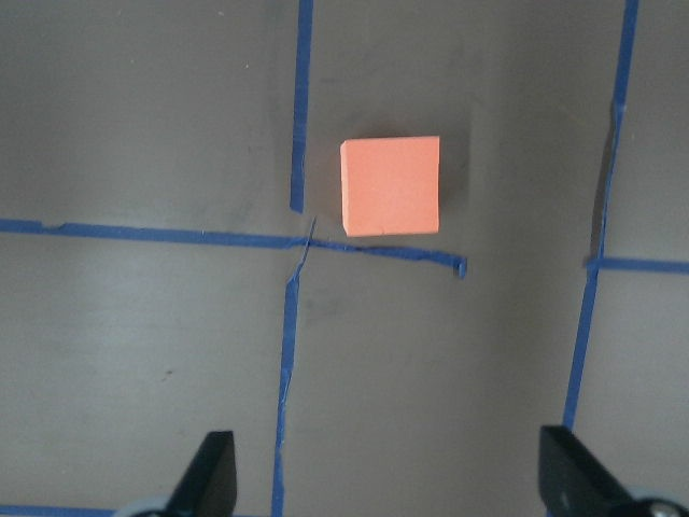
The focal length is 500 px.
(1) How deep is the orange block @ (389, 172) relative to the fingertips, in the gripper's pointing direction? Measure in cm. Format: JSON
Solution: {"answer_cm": 16.9}
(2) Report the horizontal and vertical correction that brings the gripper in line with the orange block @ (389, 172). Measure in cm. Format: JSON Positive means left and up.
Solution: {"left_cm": -1.4, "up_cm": 9.6}
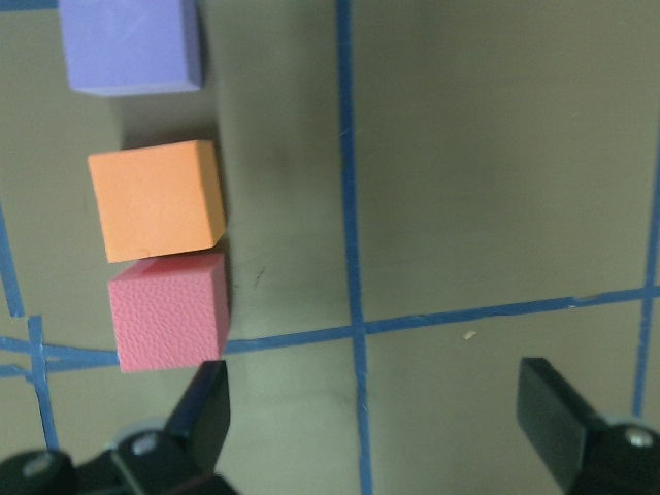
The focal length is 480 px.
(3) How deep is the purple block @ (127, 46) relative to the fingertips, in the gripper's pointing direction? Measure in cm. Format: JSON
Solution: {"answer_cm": 11.2}
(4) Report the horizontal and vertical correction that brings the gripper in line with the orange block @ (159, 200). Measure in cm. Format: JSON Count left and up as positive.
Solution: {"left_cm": 11.4, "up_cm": 4.0}
